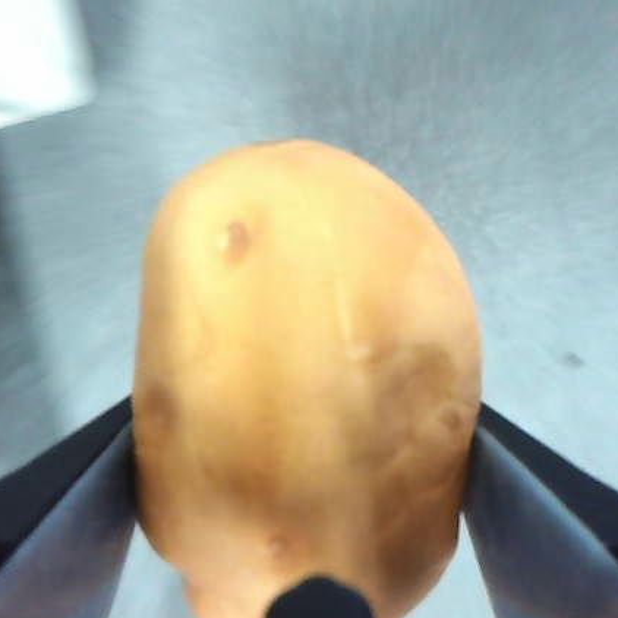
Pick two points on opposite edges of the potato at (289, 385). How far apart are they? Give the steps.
Physical size ≈ 5.5 cm
Edge pixels: (133, 385), (481, 385)
Size in the image = 481 - 133 = 348 px
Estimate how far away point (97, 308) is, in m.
0.255
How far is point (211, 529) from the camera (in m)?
0.094
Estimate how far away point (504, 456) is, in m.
0.104
